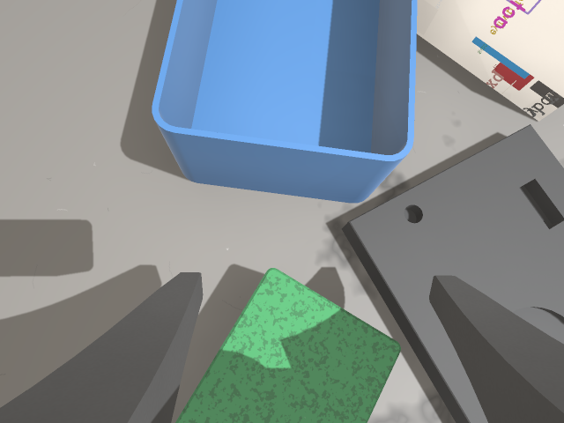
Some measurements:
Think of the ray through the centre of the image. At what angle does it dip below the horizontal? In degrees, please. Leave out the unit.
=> 74
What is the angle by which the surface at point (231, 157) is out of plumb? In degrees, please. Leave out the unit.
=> 0
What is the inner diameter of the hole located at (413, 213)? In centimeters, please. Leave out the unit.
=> 1.0
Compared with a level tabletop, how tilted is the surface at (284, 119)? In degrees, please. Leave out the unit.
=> 0
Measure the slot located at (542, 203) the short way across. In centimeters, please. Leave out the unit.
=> 1.1
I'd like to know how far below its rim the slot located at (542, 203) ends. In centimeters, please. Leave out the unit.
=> 0.9
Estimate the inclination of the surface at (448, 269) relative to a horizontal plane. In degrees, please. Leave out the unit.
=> 0
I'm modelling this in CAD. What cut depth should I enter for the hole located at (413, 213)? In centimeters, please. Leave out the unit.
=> 0.8
